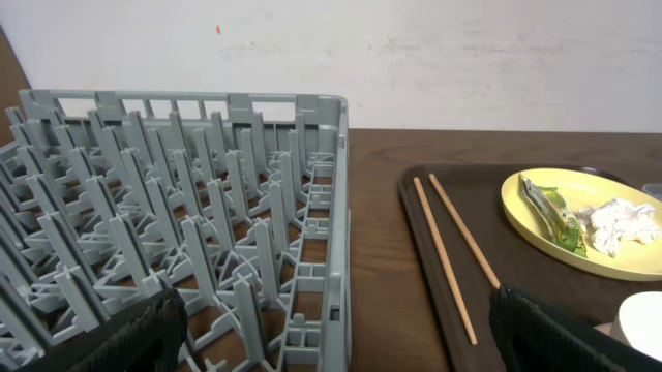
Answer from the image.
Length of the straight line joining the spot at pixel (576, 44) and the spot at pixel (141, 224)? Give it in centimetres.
66.0 cm or so.
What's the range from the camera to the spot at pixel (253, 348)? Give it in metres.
About 0.224 m from the camera.
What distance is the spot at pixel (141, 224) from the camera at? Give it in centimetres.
Roughly 34.8 cm.
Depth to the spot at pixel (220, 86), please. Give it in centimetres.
Its depth is about 57.0 cm.
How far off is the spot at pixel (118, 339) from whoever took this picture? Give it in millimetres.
The depth is 70 mm.
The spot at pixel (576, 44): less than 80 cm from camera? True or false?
True
